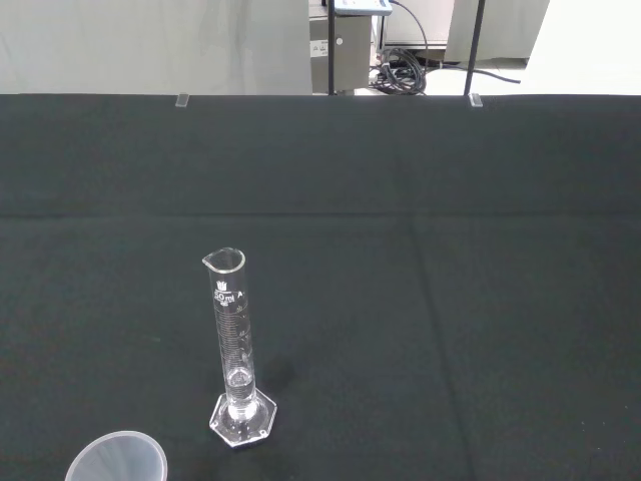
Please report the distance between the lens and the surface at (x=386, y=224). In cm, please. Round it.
It's 79 centimeters away.

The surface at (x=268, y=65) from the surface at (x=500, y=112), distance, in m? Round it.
Best guess: 1.17 meters.

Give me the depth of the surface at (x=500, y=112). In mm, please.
It's about 1029 millimeters away.

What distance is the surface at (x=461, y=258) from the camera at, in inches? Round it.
Maybe 30 inches.

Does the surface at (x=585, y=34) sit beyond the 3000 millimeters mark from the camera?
No

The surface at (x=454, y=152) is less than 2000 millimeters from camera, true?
Yes

